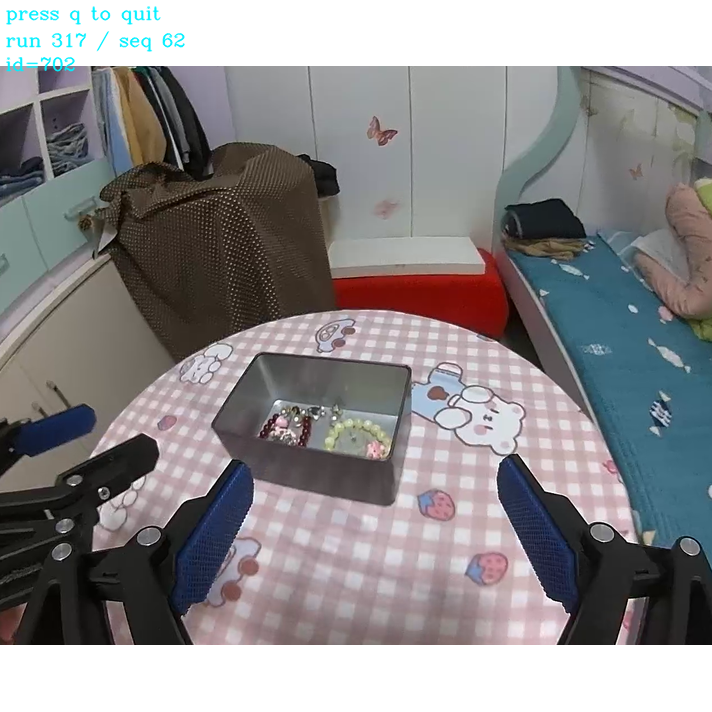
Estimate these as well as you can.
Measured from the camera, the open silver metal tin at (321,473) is 24 centimetres away.
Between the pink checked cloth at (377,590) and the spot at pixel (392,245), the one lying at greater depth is the spot at pixel (392,245).
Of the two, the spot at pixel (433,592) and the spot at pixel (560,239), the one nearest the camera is the spot at pixel (433,592).
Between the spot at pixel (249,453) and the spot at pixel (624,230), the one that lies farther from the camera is the spot at pixel (624,230).
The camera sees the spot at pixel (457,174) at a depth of 131 centimetres.
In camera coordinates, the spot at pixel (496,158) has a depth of 123 centimetres.
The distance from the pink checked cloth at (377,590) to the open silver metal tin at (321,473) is 10 centimetres.
